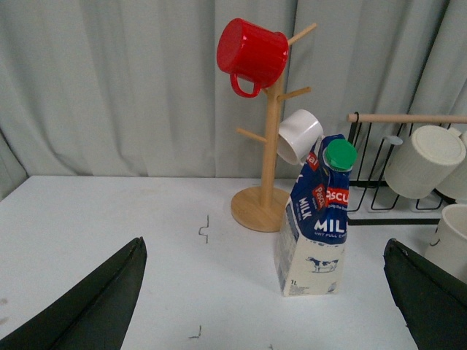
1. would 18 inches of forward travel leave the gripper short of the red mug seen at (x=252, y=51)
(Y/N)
N
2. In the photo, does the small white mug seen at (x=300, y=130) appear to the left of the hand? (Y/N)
N
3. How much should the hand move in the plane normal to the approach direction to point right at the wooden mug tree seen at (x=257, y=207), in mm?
34 millimetres to the right, 231 millimetres down
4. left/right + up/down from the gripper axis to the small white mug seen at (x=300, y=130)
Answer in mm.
96 millimetres to the right, 91 millimetres down
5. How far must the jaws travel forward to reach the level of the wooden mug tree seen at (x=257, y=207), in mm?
~345 millimetres
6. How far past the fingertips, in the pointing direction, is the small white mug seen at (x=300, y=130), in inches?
~13.8 inches
